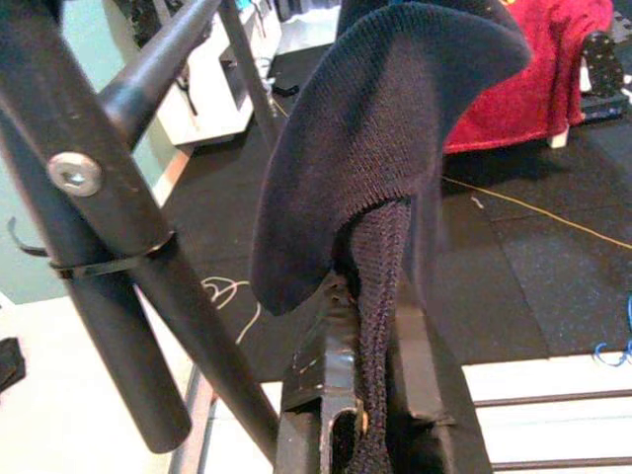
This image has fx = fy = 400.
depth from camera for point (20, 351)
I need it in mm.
Looks like 694 mm.
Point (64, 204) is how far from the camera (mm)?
115 mm, roughly.
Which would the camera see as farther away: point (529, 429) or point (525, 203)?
point (525, 203)
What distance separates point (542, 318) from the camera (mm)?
Its depth is about 898 mm.
